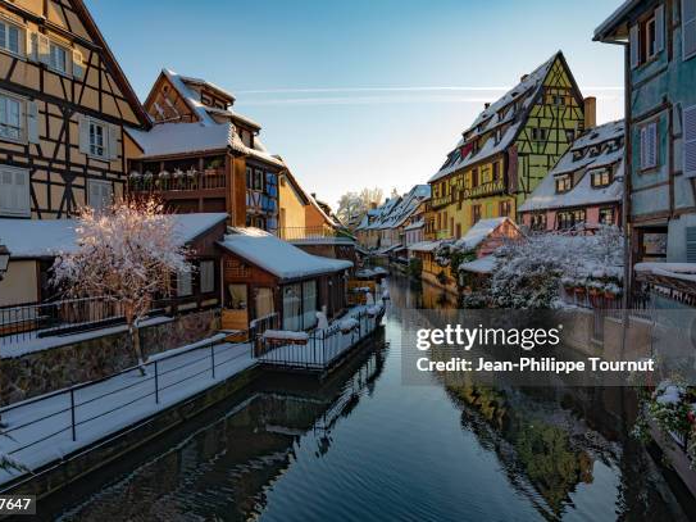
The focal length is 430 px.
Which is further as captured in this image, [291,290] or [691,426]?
[291,290]

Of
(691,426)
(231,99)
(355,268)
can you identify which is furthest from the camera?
(355,268)

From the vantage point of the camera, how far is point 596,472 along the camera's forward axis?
8.96 metres

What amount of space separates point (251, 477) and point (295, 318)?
10734mm

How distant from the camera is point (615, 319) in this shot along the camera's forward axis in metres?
14.7

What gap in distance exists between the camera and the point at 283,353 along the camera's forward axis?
15154 millimetres

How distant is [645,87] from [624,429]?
1029 centimetres

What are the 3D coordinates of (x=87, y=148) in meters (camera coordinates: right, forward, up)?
(-11.91, 19.36, 5.16)

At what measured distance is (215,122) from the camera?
24.7 meters

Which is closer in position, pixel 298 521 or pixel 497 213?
pixel 298 521

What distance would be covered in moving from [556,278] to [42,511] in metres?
17.0

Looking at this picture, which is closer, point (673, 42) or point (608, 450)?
point (608, 450)

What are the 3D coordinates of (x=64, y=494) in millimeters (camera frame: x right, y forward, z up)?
(-5085, 7576, -4183)

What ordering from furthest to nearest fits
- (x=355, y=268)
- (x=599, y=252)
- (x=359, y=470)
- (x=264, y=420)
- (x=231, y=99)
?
(x=355, y=268)
(x=231, y=99)
(x=599, y=252)
(x=264, y=420)
(x=359, y=470)

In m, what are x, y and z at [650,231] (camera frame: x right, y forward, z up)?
(10.07, 14.90, 0.99)

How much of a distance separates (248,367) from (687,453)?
10.9 metres

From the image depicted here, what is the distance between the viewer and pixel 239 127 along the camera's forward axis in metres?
25.4

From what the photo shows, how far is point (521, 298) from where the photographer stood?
18.3m

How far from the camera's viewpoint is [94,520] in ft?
23.3

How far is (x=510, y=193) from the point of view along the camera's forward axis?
35.2 meters

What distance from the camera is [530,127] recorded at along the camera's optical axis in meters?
35.2

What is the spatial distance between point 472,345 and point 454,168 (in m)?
28.3

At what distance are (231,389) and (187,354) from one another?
10.3 ft
